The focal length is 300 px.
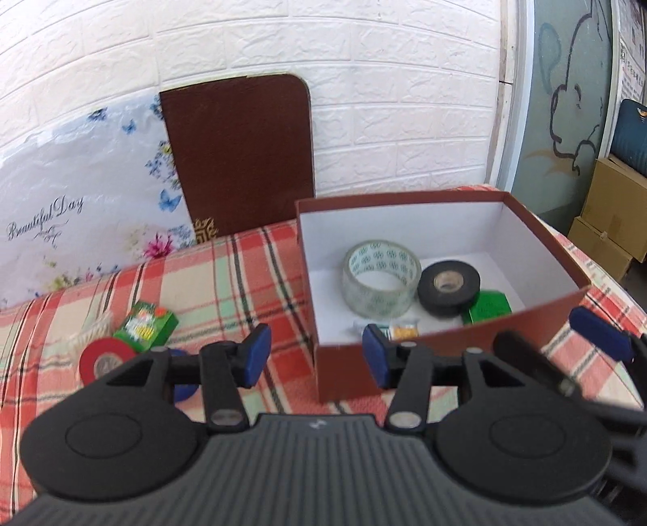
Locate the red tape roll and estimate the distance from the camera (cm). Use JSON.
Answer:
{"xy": [106, 362], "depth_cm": 23.6}

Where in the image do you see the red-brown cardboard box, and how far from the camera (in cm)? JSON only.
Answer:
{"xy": [462, 338], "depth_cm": 19.1}

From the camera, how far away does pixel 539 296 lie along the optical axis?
0.28 metres

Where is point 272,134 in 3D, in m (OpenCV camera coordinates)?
(-0.060, -0.179, 0.400)

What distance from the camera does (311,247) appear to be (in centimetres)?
34.5

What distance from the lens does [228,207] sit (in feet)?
1.43

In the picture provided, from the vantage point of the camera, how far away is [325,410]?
0.792ft

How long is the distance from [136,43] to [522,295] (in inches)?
23.40

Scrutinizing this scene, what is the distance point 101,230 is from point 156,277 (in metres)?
0.12

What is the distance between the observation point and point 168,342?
0.978 feet

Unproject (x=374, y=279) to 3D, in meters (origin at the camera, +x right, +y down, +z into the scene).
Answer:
(0.072, 0.023, 0.363)

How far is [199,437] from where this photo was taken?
0.177 ft

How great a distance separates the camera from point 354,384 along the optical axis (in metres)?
0.22

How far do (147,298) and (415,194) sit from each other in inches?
13.85

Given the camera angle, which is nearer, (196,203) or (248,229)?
(196,203)

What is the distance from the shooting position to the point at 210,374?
0.08 metres

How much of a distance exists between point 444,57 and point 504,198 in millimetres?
315

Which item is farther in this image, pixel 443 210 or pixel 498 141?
pixel 498 141

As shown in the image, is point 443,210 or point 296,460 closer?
point 296,460

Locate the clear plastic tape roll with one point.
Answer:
(382,277)
